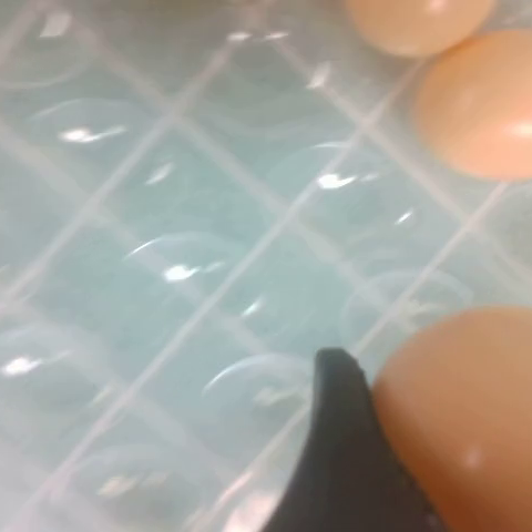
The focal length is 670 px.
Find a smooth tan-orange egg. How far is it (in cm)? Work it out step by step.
Position in the image: (410, 28)
Edge pixels: (357, 28), (477, 28)
Span in pixels = 477 - 357 = 120 px
Actual span ≈ 3.3 cm
Distance = focal length × actual span / span in pixels = 670 × 3.3 / 120 = 18.4 cm
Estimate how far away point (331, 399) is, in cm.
9.4
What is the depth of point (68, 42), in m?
0.204
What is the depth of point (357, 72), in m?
0.216
